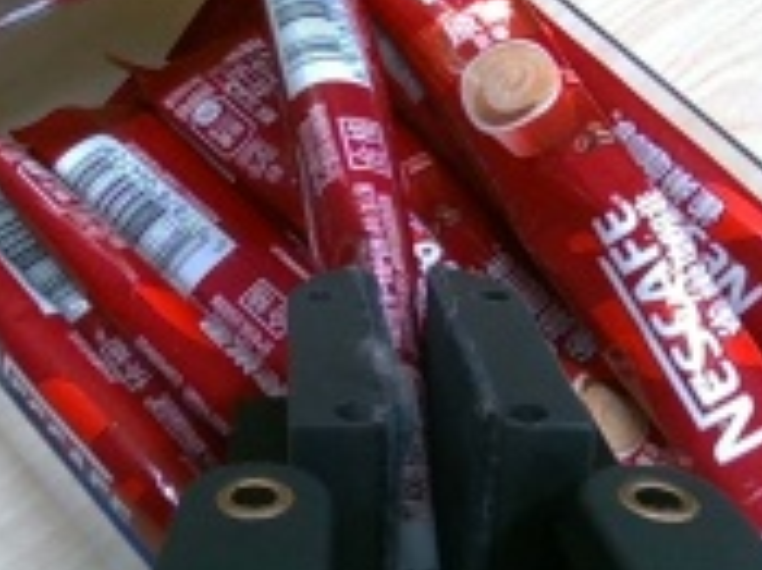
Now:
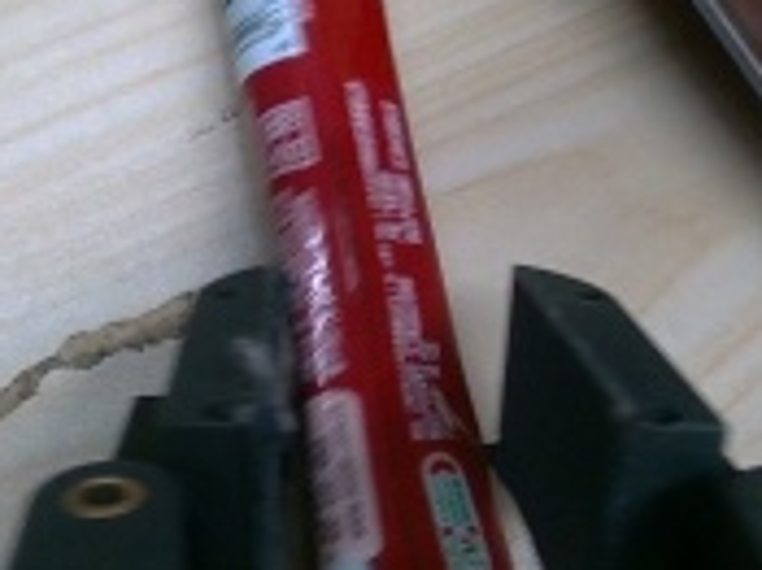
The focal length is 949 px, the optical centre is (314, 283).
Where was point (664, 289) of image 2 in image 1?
out of view
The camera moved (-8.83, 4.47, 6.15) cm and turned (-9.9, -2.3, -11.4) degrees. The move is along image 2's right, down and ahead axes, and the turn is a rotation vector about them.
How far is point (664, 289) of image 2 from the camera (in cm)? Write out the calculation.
Same point in image 1: out of view, so can't triangulate
Estimated depth ≈ 12.4 cm
